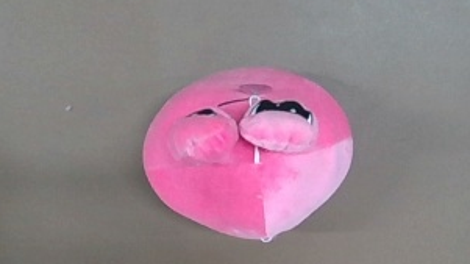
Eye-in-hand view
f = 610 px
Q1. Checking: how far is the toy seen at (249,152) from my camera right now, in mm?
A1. 465 millimeters.

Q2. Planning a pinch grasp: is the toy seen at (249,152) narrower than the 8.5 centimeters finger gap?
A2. No.

